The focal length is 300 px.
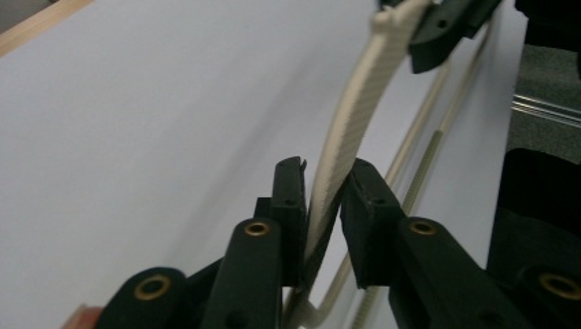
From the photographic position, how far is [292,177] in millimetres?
94

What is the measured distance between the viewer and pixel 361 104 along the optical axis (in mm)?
83

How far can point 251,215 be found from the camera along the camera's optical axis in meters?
0.20

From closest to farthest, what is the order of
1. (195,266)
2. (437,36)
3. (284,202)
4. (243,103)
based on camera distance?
(284,202)
(437,36)
(195,266)
(243,103)

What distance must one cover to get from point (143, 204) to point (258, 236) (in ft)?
0.58

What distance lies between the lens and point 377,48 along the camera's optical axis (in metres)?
0.08

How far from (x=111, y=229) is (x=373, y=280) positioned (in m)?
0.19

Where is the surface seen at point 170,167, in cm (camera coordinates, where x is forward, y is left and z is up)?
(23.3, 9.4, -0.3)

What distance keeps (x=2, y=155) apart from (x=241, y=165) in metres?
0.20

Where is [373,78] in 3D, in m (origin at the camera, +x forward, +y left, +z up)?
(0.083, -0.023, 0.024)

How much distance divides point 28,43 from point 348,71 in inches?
14.34

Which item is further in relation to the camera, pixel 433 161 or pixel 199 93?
pixel 199 93

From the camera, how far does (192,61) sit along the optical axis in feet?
1.01

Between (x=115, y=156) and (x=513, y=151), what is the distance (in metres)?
0.43

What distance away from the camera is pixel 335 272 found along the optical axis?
18.3 centimetres

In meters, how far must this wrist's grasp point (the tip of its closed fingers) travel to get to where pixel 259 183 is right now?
0.11

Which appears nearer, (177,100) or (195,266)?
(195,266)

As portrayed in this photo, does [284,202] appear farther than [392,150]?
No

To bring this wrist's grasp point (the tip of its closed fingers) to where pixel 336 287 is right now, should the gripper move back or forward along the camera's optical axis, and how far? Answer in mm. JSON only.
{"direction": "forward", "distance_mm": 65}

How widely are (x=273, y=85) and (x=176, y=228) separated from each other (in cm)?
15.4

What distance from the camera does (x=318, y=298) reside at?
17.6cm

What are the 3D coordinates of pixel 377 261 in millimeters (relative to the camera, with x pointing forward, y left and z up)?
(78, -23, -25)

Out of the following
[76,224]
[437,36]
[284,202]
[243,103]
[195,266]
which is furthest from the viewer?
[243,103]

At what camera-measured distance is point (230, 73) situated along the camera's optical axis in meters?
0.29

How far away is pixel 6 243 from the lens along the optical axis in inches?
8.04

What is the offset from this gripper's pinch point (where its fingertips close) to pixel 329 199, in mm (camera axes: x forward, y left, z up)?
(-24, -2, -3)

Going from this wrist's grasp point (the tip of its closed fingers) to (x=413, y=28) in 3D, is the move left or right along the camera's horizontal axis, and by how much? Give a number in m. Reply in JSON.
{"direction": "right", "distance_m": 0.036}
